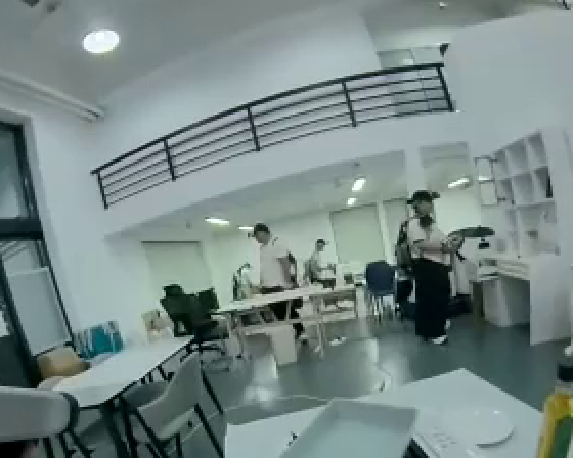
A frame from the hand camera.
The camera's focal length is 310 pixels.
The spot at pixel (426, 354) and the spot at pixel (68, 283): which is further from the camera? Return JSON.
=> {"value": "spot at pixel (68, 283)"}
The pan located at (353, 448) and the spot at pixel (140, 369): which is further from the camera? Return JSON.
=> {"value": "spot at pixel (140, 369)"}
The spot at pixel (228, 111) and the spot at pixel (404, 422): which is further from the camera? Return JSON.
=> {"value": "spot at pixel (228, 111)"}
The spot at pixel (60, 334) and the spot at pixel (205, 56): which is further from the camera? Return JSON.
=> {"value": "spot at pixel (205, 56)"}
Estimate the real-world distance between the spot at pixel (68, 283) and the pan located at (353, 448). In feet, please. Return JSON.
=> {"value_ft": 18.0}
